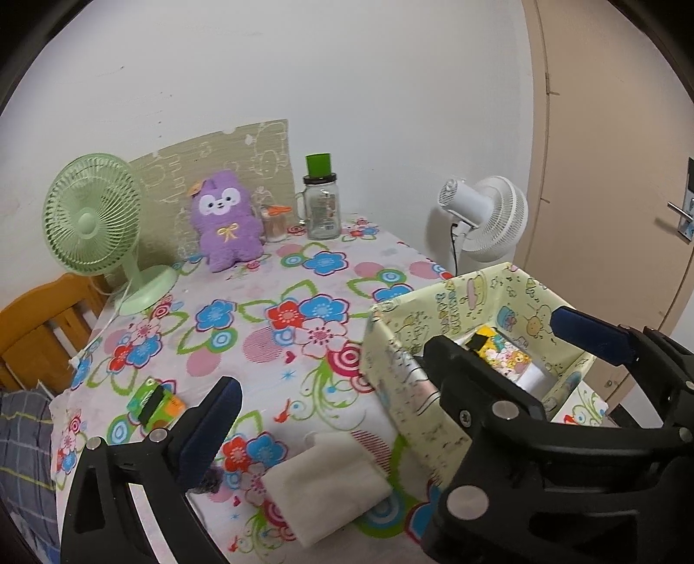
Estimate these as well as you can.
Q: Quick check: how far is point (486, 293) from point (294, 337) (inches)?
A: Approx. 9.4 in.
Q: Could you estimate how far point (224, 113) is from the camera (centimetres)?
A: Approx. 43.3 cm.
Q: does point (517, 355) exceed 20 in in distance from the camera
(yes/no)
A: No.
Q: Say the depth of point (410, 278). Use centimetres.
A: Approx. 43.0 cm.
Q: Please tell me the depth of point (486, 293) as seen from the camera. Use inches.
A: Approx. 10.7 in.
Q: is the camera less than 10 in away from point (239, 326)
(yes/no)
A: No.
